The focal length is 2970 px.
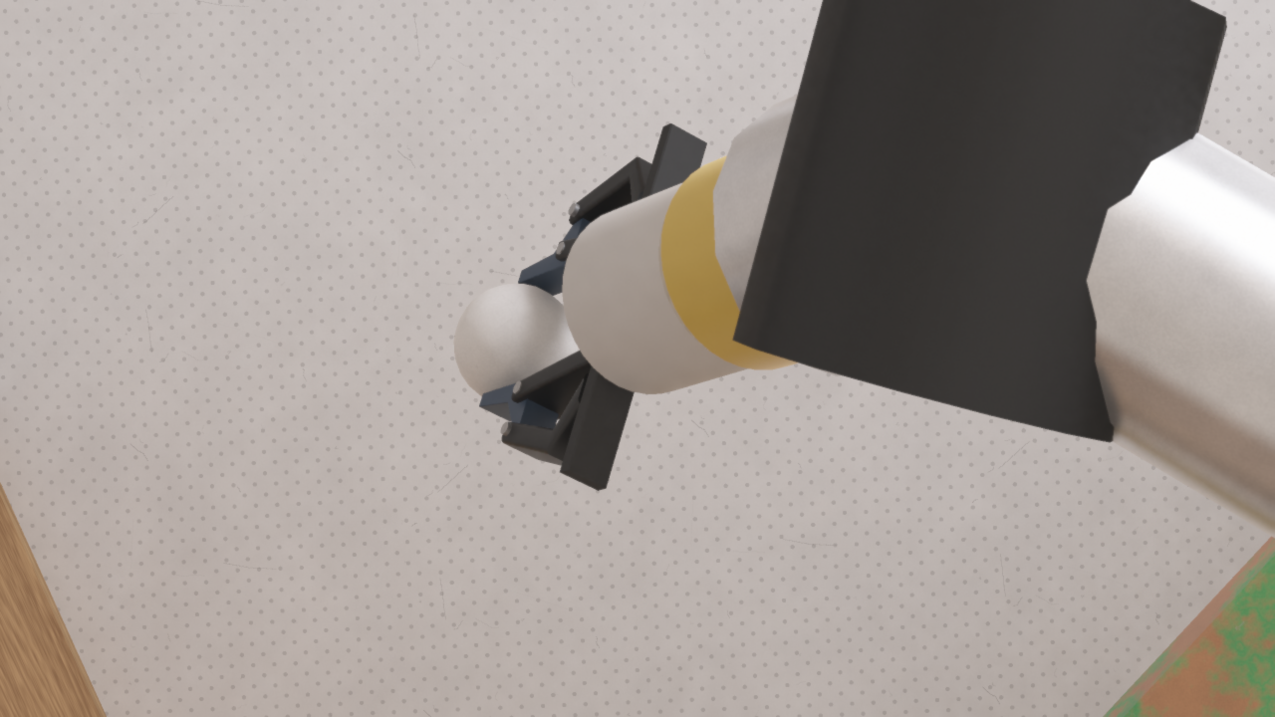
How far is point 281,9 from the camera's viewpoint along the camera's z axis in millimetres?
1923

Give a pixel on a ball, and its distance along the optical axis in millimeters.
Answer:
(510, 336), 1007 millimeters

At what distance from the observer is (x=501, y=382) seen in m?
1.012

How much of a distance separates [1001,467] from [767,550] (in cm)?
16.2

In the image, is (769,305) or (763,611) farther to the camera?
(763,611)

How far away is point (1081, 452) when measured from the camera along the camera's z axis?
1937 mm

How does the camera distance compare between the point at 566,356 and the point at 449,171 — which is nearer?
the point at 566,356

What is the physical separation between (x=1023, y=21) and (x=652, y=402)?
118.4 centimetres

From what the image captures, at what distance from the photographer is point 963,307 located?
30.10 inches

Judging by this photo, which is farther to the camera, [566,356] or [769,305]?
[566,356]

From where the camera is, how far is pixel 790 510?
1.939 metres

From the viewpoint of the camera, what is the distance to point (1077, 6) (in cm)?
76.1

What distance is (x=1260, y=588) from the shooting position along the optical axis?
3.782 feet

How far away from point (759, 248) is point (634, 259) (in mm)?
100

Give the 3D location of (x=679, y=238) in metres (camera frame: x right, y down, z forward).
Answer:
(0.013, -0.036, 0.882)

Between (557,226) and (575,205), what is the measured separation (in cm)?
92.0

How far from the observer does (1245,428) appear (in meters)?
0.773

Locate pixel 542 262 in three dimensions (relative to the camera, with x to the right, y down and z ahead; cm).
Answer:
(-3.3, -3.3, 102.3)
